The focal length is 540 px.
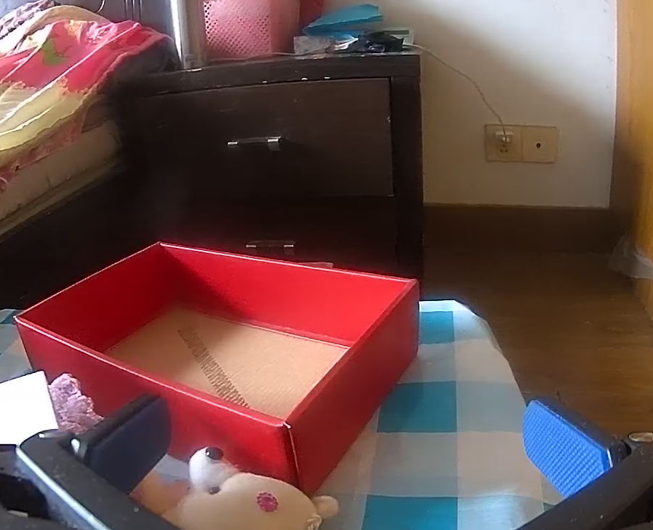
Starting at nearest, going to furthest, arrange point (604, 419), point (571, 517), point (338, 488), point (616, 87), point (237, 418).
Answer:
1. point (571, 517)
2. point (237, 418)
3. point (338, 488)
4. point (604, 419)
5. point (616, 87)

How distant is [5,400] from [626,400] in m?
0.81

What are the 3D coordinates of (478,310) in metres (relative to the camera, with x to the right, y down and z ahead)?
(0.291, 0.086, 1.014)

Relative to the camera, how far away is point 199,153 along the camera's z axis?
919 millimetres

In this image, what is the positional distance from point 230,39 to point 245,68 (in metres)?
0.21

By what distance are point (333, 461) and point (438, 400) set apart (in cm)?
9.8

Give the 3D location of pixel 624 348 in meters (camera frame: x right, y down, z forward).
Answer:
(0.527, 0.148, 0.852)

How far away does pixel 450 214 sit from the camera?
127.2cm

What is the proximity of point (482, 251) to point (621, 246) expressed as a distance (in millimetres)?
335

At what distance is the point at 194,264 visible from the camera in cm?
52.5

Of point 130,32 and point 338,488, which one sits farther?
point 130,32

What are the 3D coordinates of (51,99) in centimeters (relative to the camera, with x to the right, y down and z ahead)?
(-44.8, -26.9, 77.3)

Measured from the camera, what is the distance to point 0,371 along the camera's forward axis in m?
0.45

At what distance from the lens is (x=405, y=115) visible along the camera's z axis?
2.701 feet

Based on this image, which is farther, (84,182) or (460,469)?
(84,182)

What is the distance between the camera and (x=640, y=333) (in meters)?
0.89

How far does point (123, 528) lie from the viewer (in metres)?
0.06

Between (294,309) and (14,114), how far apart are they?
578mm

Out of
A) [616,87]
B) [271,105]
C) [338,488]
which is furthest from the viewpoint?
[616,87]

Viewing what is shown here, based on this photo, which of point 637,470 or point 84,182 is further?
point 84,182

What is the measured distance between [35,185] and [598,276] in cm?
112.3

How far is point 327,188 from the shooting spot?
0.90 m

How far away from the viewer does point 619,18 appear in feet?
3.19
